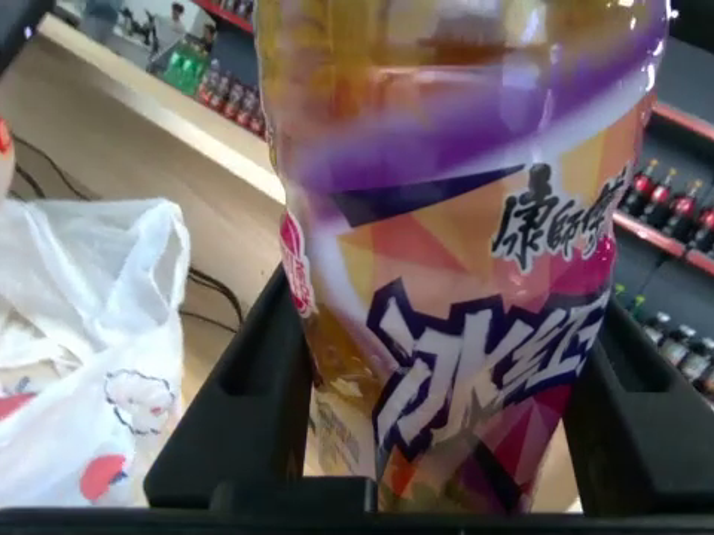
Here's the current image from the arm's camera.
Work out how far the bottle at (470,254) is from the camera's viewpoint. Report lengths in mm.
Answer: 65
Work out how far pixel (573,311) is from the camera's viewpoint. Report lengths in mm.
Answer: 74
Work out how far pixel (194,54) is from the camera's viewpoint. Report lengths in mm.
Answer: 2190
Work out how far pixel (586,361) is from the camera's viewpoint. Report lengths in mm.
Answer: 85
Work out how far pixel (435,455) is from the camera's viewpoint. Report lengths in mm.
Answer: 86
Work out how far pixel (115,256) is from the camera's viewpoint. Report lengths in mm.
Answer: 439
